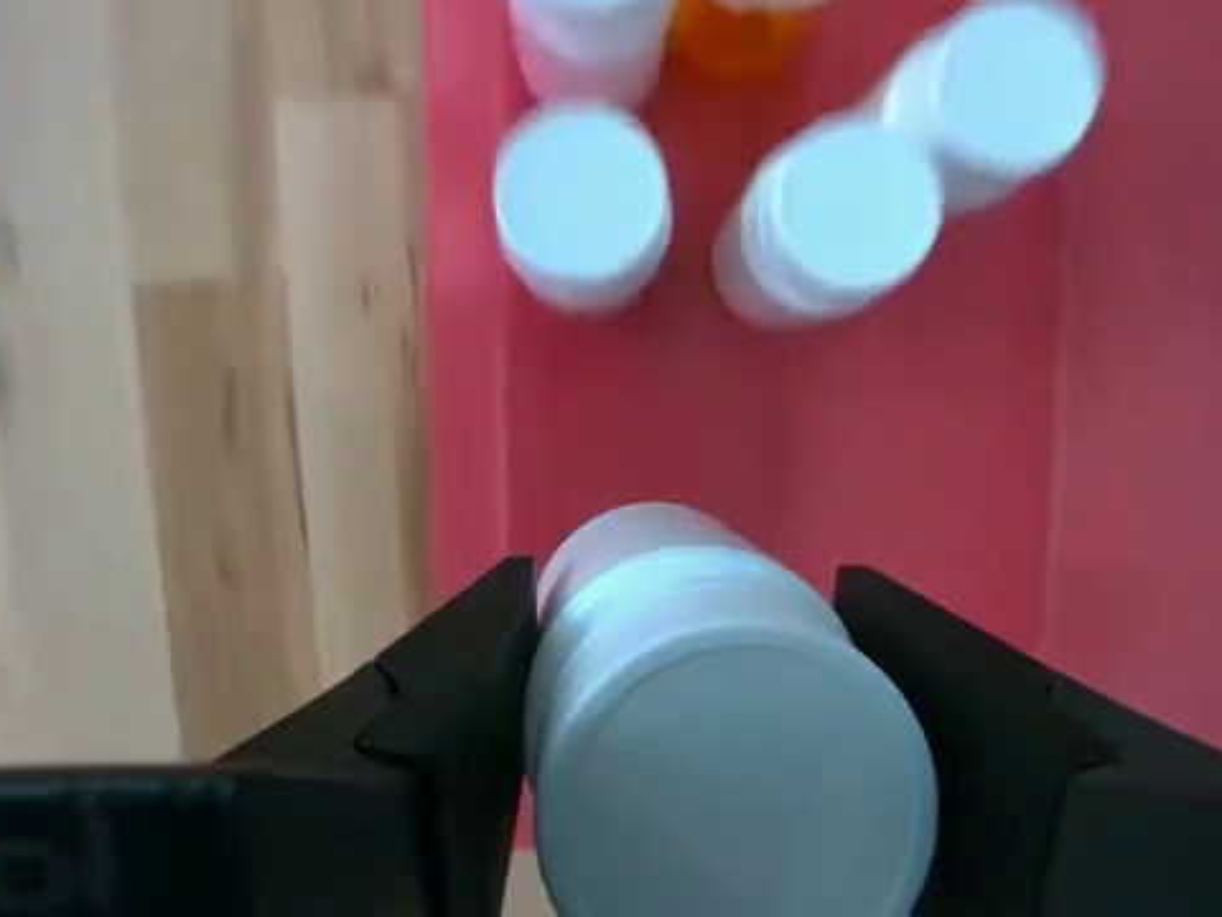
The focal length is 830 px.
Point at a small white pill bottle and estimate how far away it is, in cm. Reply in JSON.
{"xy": [831, 230], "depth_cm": 17.0}
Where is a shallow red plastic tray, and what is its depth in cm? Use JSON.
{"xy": [989, 441], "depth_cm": 25.0}
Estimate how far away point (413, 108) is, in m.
0.23
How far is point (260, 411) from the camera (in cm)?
23.9
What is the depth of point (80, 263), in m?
0.23
